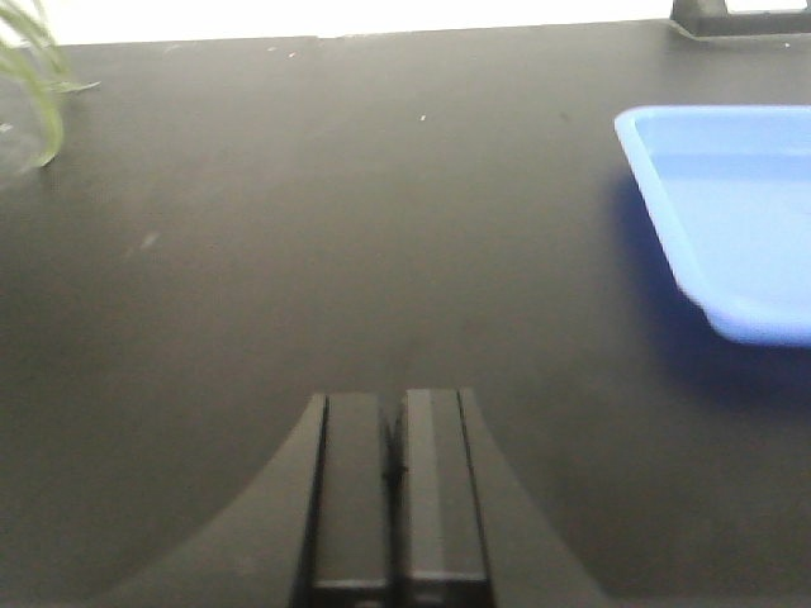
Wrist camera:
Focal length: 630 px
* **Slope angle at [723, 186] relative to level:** 2 degrees
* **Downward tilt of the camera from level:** 38 degrees
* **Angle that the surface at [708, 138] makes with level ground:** 79 degrees
